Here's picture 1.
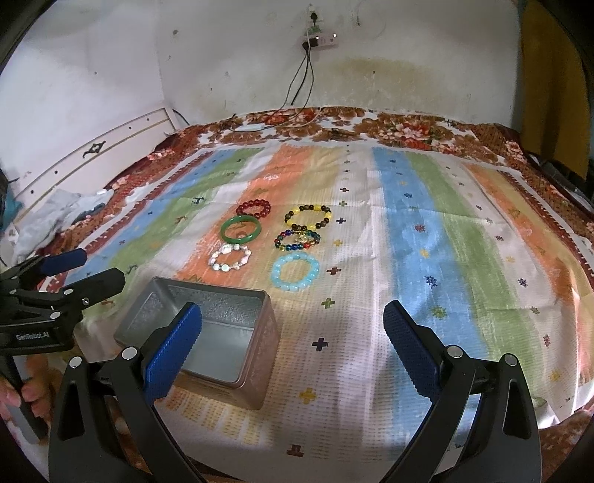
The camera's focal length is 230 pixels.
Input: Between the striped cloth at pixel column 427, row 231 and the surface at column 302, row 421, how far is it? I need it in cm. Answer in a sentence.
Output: The surface at column 302, row 421 and the striped cloth at pixel column 427, row 231 sit about 34.5 cm from each other.
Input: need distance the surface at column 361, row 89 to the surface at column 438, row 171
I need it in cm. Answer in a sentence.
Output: The 3D distance between the surface at column 361, row 89 and the surface at column 438, row 171 comes to 64.2 cm.
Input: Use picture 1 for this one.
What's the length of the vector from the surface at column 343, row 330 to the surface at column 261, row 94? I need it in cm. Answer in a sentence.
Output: The surface at column 343, row 330 and the surface at column 261, row 94 are 119.1 cm apart.
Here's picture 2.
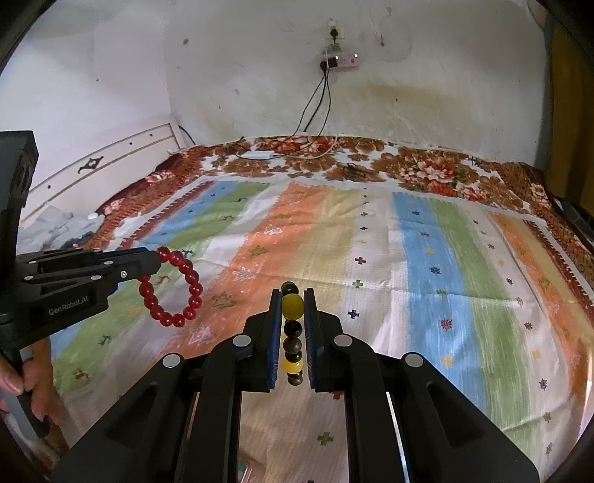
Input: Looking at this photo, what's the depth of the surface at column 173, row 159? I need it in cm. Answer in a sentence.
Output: The distance from the camera to the surface at column 173, row 159 is 98.9 cm.
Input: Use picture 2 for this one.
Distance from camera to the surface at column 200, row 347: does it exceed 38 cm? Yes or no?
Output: No
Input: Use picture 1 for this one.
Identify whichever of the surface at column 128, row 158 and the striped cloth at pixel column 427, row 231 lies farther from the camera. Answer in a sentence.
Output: Given the surface at column 128, row 158 and the striped cloth at pixel column 427, row 231, the farther one from the lens is the surface at column 128, row 158.
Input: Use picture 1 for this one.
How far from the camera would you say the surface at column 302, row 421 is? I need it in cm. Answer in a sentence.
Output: The distance from the camera to the surface at column 302, row 421 is 15.3 cm.
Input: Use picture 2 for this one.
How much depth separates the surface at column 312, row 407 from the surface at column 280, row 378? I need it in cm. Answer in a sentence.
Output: The extra depth of the surface at column 280, row 378 over the surface at column 312, row 407 is 3.1 cm.
